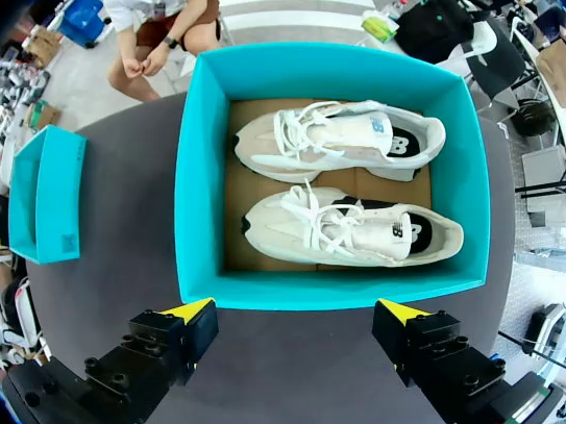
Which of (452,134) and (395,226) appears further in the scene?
(452,134)

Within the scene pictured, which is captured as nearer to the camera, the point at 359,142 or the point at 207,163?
the point at 359,142

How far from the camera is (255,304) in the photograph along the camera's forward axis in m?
0.196

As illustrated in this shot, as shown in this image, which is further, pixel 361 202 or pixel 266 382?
pixel 266 382

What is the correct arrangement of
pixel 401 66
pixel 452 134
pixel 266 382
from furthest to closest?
pixel 266 382 > pixel 452 134 > pixel 401 66

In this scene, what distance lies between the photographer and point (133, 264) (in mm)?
350

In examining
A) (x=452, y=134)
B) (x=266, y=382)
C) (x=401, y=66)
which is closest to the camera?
(x=401, y=66)

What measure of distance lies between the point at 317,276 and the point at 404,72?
12.56 inches

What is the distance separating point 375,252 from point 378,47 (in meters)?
0.951

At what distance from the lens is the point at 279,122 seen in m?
0.248

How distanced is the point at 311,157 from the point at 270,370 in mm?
370

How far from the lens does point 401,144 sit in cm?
28.3

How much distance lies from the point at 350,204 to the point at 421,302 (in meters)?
0.257

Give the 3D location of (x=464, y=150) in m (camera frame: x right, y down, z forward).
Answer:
(0.257, -0.093, 0.226)

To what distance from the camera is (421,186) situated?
324 mm

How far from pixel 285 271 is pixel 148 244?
25.6 centimetres

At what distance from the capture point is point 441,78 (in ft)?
0.695

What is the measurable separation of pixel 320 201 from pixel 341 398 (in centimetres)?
40.5

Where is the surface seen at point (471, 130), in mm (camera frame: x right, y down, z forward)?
(256, -118, 203)

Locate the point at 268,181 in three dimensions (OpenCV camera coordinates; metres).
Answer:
(-0.023, -0.047, 0.337)

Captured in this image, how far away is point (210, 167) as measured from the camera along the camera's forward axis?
27.5cm

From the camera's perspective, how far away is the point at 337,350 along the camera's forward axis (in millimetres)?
325

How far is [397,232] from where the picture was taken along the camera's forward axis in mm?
219
